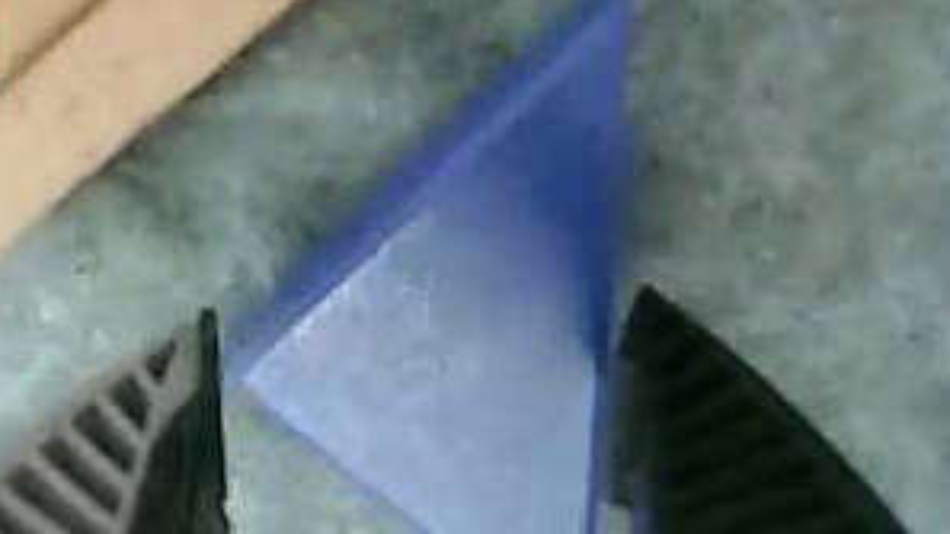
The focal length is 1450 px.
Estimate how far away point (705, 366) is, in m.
0.113
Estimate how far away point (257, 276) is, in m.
0.132
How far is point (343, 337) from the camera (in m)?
0.120
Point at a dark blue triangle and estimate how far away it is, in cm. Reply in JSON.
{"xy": [475, 334], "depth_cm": 12.0}
